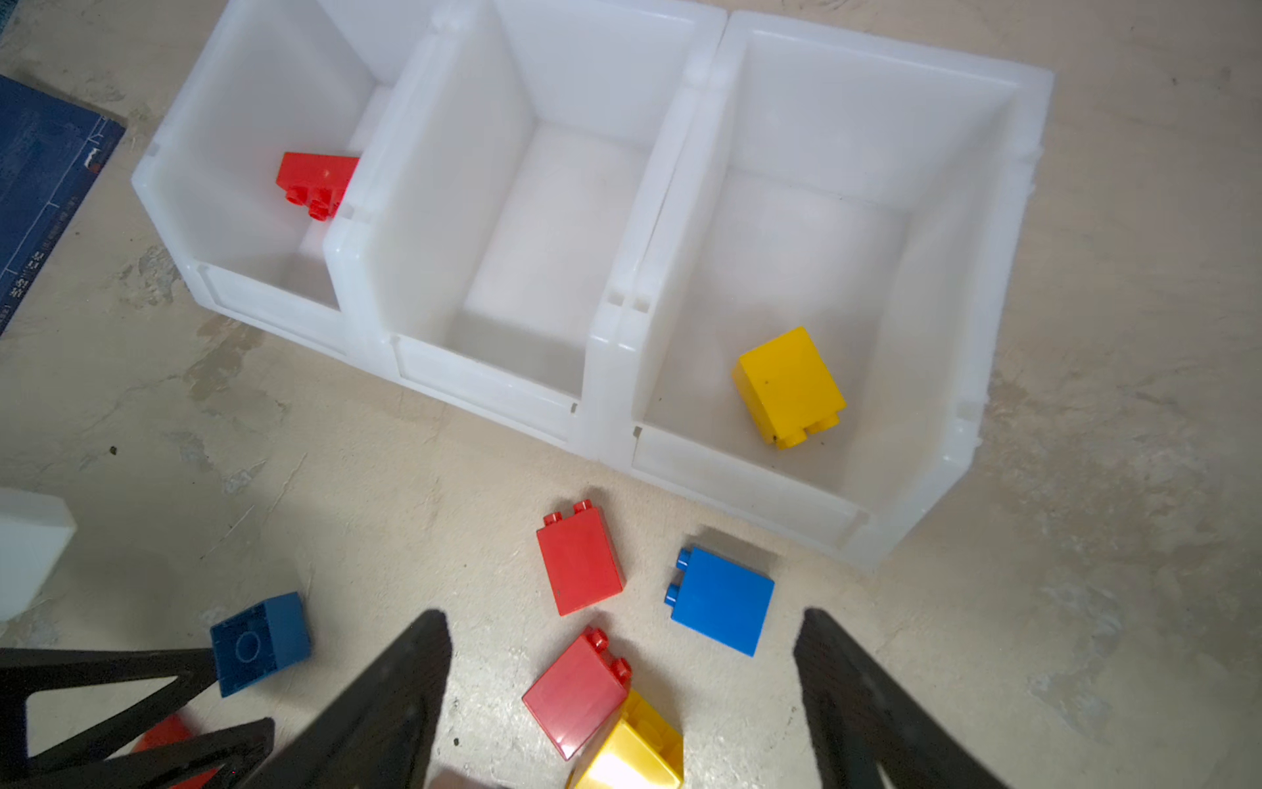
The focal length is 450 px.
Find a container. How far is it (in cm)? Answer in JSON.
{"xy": [646, 185], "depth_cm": 17.0}
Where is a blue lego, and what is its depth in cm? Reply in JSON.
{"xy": [720, 598], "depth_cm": 19.9}
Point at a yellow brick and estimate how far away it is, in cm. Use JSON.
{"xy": [786, 387], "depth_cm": 19.3}
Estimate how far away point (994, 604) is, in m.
0.199
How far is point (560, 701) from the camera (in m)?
0.200
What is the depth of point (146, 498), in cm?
26.3
